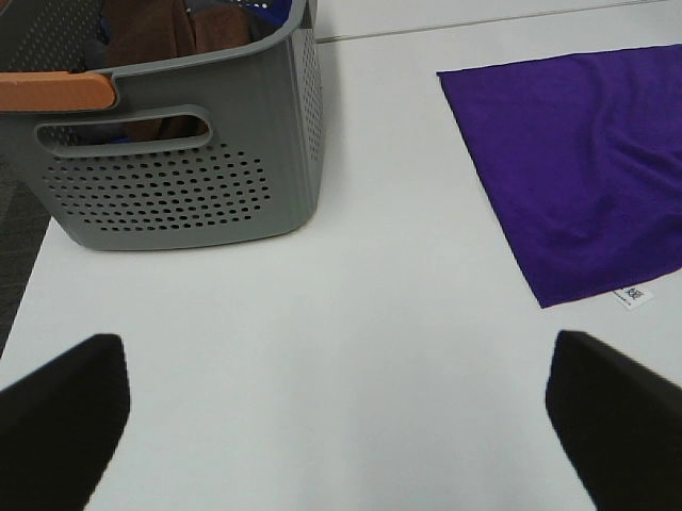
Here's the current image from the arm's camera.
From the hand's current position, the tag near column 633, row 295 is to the right.
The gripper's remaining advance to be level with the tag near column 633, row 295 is 0.270 m.
